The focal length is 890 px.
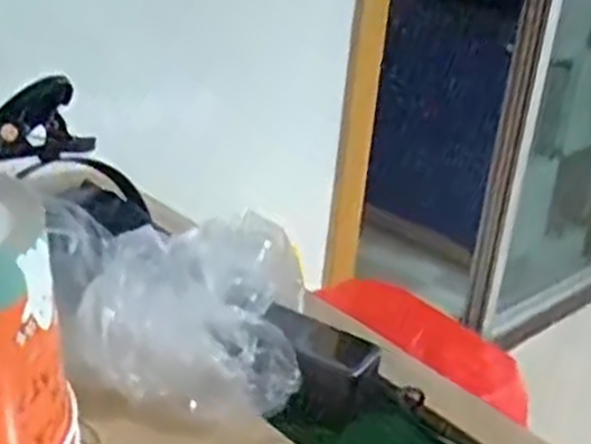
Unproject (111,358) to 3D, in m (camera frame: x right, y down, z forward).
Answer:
(-0.131, 0.096, 0.630)

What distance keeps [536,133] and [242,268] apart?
1.644 meters

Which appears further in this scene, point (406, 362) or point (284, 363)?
point (406, 362)

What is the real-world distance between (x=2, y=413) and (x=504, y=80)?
72.48 inches

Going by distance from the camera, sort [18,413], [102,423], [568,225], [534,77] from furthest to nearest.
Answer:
[568,225] > [534,77] > [102,423] > [18,413]

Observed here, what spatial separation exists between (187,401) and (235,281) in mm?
93

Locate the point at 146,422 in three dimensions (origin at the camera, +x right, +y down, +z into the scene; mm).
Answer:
(-104, 139, 617)

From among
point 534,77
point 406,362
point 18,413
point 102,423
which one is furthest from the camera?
point 534,77

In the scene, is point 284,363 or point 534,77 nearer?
point 284,363

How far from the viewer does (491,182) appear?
7.570ft

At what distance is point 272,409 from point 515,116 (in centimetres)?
166.3

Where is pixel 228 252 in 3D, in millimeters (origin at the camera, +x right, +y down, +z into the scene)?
(-51, 24, 681)

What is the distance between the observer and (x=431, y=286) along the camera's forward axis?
8.166 feet

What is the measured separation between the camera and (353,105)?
1.642 m

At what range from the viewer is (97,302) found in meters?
0.660

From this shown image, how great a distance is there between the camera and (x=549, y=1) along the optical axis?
1.966m

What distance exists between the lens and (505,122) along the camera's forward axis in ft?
7.155

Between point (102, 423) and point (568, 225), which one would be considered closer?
point (102, 423)

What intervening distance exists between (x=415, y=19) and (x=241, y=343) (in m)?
1.521

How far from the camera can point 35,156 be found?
0.810 meters

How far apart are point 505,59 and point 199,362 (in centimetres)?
160.5

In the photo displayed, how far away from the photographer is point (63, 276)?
724 mm

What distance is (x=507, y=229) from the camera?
2.386m
